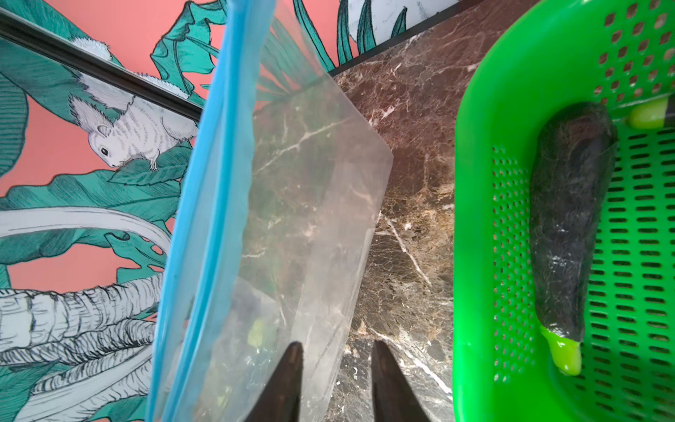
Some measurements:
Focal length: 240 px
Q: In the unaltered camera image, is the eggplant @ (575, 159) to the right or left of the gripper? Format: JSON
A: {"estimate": "right"}
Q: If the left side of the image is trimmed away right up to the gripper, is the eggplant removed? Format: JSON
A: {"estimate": "no"}
